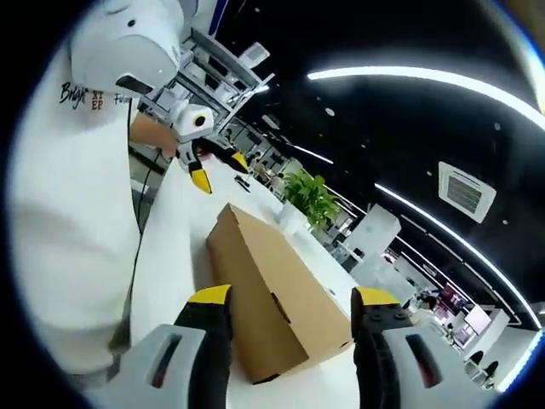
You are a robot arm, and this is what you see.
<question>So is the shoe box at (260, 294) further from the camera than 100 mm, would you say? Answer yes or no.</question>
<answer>Yes.</answer>
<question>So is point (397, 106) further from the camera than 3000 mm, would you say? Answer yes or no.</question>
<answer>No.</answer>
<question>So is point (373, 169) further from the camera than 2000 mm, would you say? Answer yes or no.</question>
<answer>Yes.</answer>
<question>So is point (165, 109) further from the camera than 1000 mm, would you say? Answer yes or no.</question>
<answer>Yes.</answer>
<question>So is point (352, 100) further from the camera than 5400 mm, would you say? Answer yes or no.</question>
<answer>No.</answer>
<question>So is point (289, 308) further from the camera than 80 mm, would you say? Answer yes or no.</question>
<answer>Yes.</answer>
